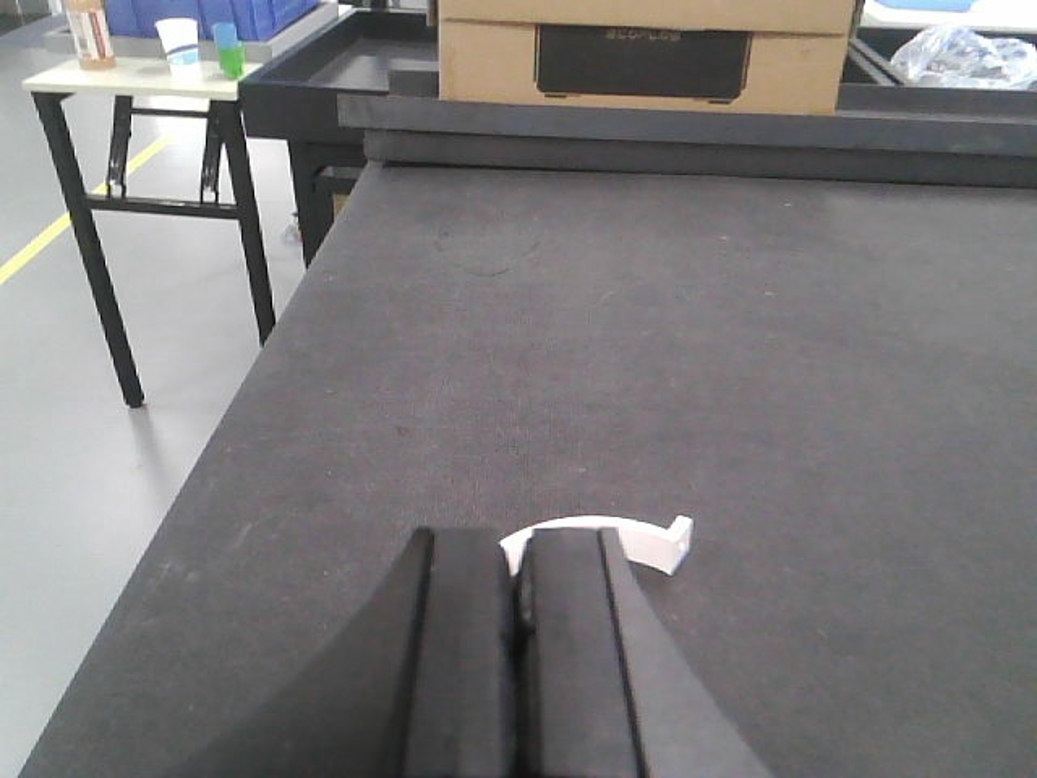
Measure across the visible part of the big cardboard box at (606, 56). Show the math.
Physical span ≈ 46.4 cm
Edges: (439, 56), (844, 56)
Span in the image = 844 - 439 = 405 px
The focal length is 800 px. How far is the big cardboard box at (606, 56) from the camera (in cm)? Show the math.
Distance from the camera = focal length · physical span / span in the image = 800 · 46.4 / 405 = 91.7 cm
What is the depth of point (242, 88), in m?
1.381
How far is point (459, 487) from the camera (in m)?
0.523
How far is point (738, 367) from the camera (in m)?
0.638
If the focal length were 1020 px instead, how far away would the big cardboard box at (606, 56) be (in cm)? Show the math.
Distance from the camera = focal length · physical span / span in the image = 1020 · 46.4 / 405 = 116.9 cm
